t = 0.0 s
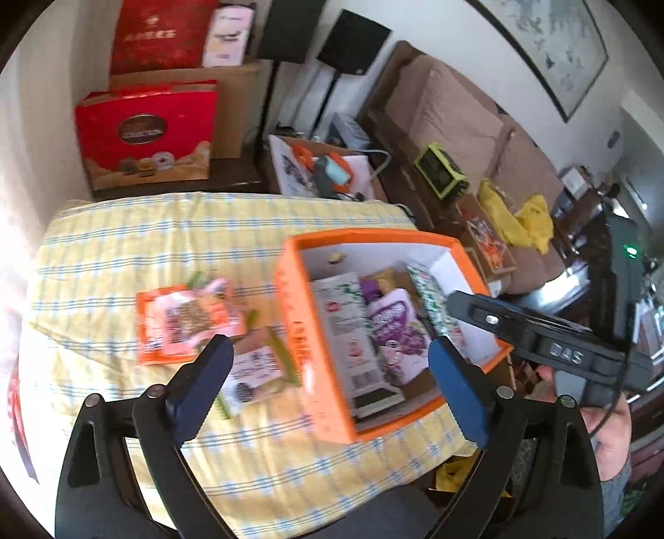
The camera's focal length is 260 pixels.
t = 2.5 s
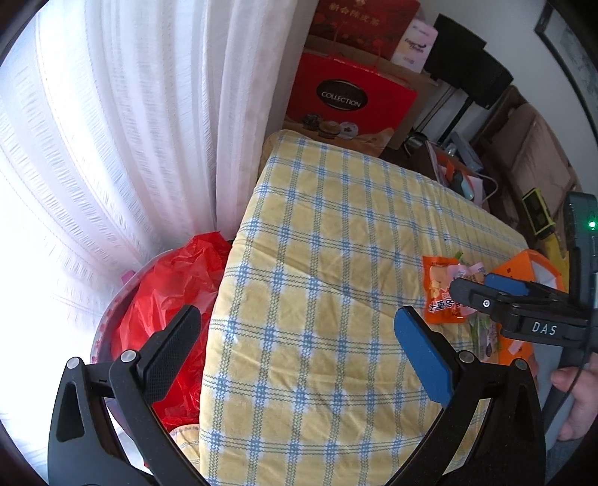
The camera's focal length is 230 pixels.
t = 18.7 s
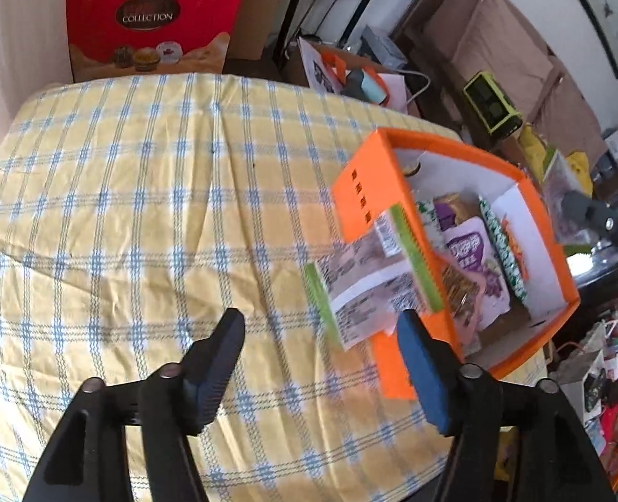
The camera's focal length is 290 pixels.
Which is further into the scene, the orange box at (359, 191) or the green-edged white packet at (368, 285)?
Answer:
the orange box
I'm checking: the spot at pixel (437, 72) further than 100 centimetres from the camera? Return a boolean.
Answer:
false
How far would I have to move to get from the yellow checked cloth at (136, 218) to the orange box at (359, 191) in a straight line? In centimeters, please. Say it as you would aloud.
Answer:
sixteen centimetres
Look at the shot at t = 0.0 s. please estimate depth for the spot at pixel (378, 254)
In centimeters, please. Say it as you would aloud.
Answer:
thirty centimetres
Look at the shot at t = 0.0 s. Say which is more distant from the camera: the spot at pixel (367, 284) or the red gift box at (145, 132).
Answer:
the red gift box at (145, 132)
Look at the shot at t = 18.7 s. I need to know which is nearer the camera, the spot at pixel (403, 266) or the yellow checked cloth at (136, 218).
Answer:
the spot at pixel (403, 266)
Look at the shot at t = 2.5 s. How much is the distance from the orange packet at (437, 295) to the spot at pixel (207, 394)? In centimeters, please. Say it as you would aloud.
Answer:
twenty-three centimetres
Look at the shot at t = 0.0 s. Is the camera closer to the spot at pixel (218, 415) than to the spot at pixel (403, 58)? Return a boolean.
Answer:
true
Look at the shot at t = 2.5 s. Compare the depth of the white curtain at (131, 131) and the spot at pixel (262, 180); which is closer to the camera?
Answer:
the white curtain at (131, 131)
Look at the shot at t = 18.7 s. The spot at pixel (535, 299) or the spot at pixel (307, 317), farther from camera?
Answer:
the spot at pixel (535, 299)
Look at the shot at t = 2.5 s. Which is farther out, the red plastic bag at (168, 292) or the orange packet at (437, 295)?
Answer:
the red plastic bag
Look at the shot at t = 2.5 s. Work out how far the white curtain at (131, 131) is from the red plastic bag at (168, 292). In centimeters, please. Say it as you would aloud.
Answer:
nineteen centimetres
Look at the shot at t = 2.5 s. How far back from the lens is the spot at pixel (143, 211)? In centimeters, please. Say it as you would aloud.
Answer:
twenty-seven centimetres
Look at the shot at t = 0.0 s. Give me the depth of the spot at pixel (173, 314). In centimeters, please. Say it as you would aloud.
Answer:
twenty centimetres
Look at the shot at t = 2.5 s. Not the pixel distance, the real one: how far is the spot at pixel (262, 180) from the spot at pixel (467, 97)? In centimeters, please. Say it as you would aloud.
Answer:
one hundred five centimetres
